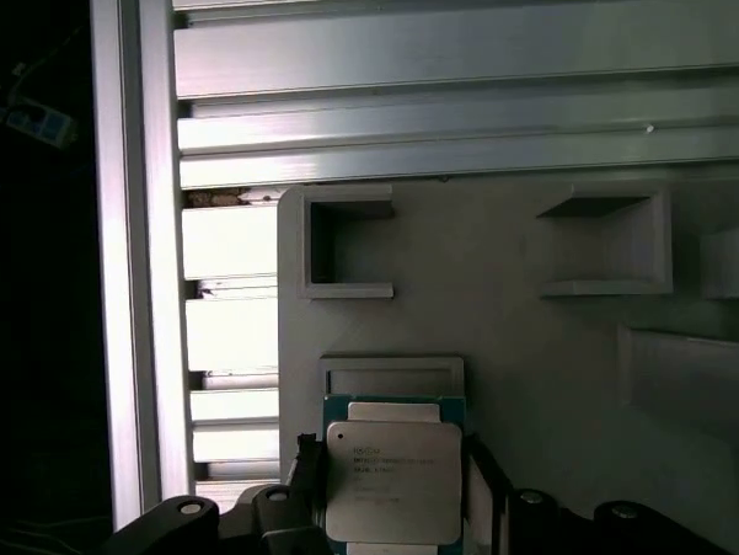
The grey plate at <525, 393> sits 20.1 centimeters from the camera.
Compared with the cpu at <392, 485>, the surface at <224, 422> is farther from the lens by 6.3 centimeters.
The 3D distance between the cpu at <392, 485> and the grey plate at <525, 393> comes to 8.0 centimeters.
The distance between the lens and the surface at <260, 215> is 21.2 centimeters.
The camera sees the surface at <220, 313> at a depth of 21.2 centimeters.
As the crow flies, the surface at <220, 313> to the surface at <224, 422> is 4.8 centimeters.
